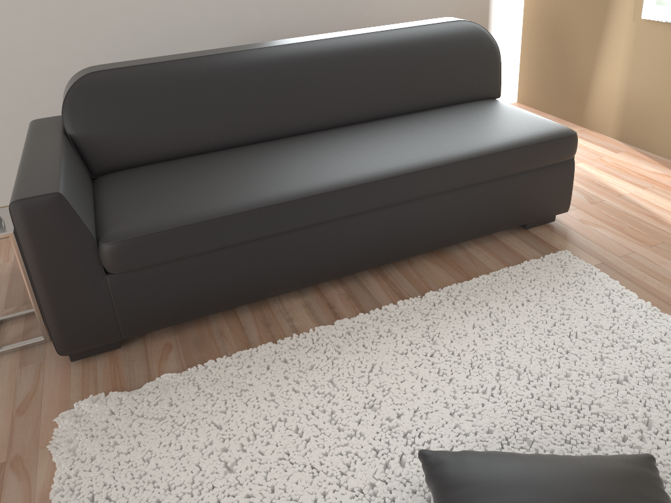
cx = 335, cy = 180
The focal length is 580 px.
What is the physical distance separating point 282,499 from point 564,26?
133 inches

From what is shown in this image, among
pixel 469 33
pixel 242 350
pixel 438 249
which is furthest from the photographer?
pixel 469 33

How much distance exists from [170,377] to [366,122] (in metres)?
1.41

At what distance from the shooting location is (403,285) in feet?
7.60

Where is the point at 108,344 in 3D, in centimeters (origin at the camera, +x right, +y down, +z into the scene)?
(-79, 57, 202)

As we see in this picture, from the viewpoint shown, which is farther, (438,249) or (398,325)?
(438,249)

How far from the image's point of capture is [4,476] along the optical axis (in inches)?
63.3

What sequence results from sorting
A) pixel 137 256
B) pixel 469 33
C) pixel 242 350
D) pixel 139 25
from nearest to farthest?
pixel 137 256
pixel 242 350
pixel 469 33
pixel 139 25

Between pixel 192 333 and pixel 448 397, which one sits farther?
pixel 192 333

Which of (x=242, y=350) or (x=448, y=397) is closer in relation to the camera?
(x=448, y=397)

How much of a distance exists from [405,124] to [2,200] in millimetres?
2292

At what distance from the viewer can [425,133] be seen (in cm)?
252

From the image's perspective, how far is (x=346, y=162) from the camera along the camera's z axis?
2.28 meters

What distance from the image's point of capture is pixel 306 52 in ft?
8.72

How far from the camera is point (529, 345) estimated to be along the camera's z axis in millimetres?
1906

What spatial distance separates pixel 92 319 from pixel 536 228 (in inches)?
74.9

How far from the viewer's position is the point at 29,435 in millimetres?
1736

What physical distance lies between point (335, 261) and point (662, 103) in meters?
2.21

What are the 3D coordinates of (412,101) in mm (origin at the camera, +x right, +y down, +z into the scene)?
(371, -377, 2776)

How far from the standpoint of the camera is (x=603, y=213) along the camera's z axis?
2749mm

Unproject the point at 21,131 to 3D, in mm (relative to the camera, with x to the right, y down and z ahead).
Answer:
(-1709, -267, 3144)

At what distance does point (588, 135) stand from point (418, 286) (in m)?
2.01

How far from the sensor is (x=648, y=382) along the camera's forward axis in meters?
1.75
